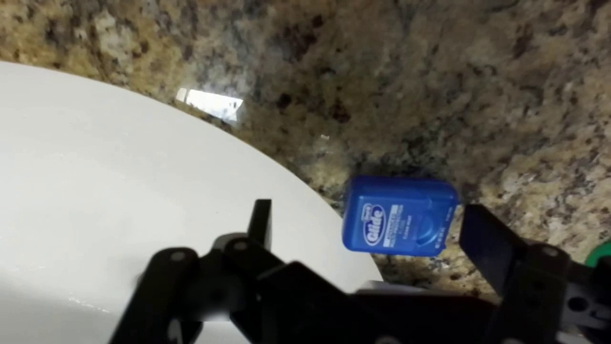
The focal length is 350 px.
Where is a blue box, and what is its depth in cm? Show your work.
Location: (399, 208)
Endpoints: (345, 213), (452, 219)
Size in the image = √((452 - 345)² + (219 - 213)²) = 107 px
Physical size ≈ 5.1 cm
Distance = focal length × physical size / size in the image = 350 × 5.1 / 107 = 16.7 cm
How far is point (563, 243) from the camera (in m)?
0.193
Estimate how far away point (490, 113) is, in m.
0.159
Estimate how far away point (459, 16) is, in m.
0.140
